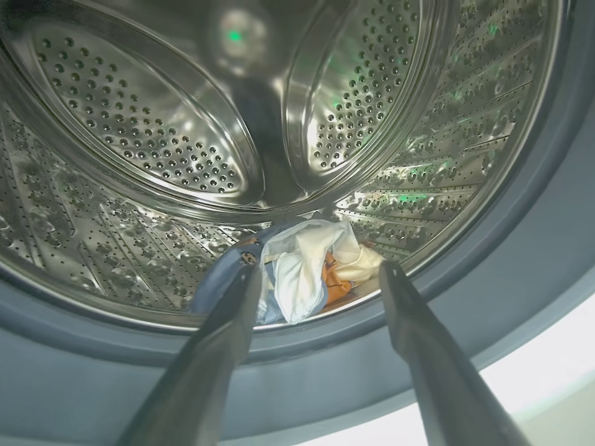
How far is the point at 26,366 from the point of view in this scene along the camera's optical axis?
0.15 meters

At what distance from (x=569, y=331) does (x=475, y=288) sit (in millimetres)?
61

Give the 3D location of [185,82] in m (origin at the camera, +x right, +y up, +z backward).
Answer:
(-0.129, 0.163, -0.356)

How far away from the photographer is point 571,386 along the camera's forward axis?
17.8 centimetres

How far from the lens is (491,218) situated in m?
0.15

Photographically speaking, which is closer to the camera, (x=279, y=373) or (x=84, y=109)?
(x=279, y=373)

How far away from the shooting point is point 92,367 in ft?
0.56

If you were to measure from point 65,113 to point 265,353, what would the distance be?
12.52 inches

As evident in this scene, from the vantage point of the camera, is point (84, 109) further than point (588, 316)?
Yes

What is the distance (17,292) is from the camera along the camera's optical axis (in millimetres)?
166

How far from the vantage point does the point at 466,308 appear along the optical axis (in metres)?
0.16

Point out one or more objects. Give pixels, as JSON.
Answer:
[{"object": "steel drum", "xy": [137, 124]}]

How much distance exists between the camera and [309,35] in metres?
0.34

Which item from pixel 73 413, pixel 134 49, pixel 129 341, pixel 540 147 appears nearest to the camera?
pixel 540 147

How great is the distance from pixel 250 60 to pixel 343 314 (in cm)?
30.3

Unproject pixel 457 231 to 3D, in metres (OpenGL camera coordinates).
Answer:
(0.097, -0.005, -0.175)

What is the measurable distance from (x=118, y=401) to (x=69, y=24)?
341 mm

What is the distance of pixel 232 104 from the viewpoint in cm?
37.6
